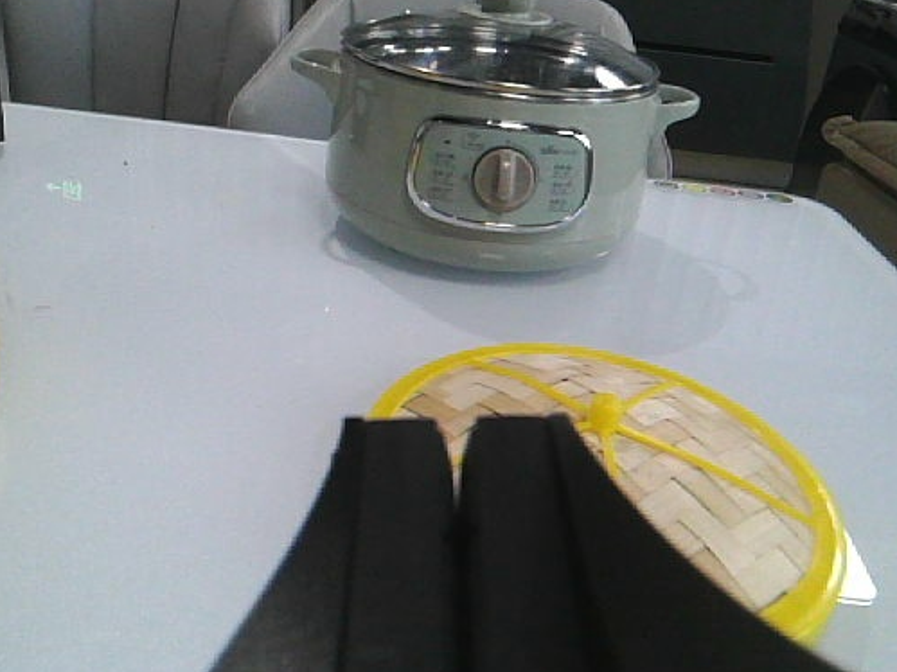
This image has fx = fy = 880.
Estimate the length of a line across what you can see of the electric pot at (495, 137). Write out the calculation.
True size ≈ 18.6 cm
Opposite edges: (484, 267), (500, 13)
Size in pixels = sqrt((500 - 484)^2 + (267 - 13)^2) = 255 px
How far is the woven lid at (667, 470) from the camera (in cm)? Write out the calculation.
True size ≈ 21.0 cm
Opposite edges: (444, 359), (844, 559)
Size in pixels = sqrt((844 - 444)^2 + (559 - 359)^2) = 447 px
Distance = focal length * true size / size in pixels = 880 * 21.0 / 447 = 41.3 cm
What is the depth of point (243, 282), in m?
0.583
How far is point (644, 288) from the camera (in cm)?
65.0
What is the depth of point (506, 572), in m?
0.089
